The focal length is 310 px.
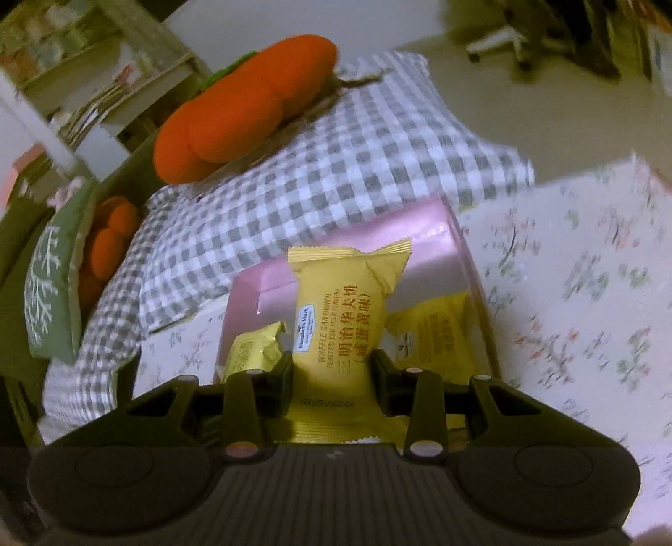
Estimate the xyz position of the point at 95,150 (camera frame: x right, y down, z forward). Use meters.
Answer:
(-1.015, -0.579, 0.955)

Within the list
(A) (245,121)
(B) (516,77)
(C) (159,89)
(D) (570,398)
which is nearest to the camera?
(D) (570,398)

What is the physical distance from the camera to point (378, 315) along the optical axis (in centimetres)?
13.6

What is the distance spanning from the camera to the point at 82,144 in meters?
0.915

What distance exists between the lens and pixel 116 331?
444 mm

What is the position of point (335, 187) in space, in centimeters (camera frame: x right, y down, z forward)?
(0.3, -10.7, 33.1)

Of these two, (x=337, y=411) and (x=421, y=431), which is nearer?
(x=421, y=431)

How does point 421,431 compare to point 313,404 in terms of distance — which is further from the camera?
point 313,404

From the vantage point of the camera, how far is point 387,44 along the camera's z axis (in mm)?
1536

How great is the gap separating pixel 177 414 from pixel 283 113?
0.415 meters

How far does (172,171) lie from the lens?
0.422m

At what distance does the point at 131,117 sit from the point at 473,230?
4.813ft

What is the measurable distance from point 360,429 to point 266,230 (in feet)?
0.950

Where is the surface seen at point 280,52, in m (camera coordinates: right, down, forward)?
(-0.078, -0.346, 0.364)

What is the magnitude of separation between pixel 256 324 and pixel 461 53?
187.5 cm

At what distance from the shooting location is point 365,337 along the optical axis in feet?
0.425

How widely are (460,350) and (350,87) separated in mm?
489

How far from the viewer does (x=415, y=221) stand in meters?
0.298

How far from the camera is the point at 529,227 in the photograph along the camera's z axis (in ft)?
0.832

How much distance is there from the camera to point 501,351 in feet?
0.694

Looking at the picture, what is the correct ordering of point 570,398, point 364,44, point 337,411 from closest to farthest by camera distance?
1. point 337,411
2. point 570,398
3. point 364,44

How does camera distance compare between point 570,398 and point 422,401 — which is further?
point 570,398

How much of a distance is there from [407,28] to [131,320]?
2.098 meters
